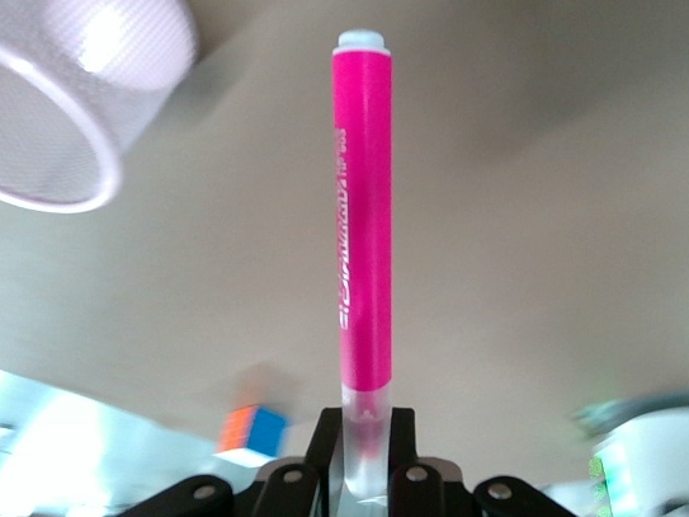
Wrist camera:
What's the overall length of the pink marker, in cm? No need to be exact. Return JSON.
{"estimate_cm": 13}
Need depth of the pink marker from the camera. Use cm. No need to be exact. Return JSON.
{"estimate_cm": 11}
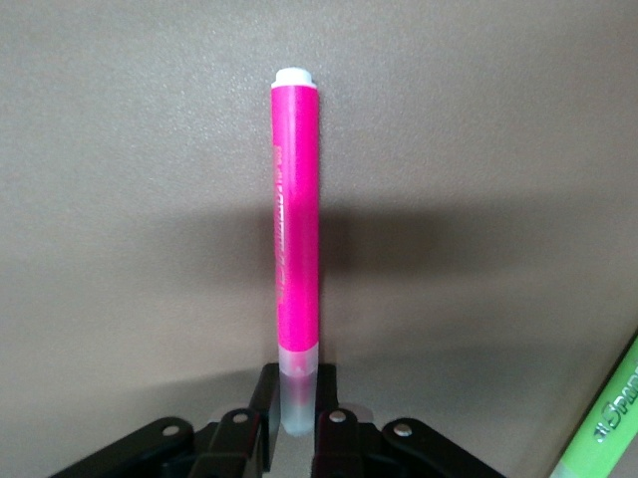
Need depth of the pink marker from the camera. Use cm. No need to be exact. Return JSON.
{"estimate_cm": 12}
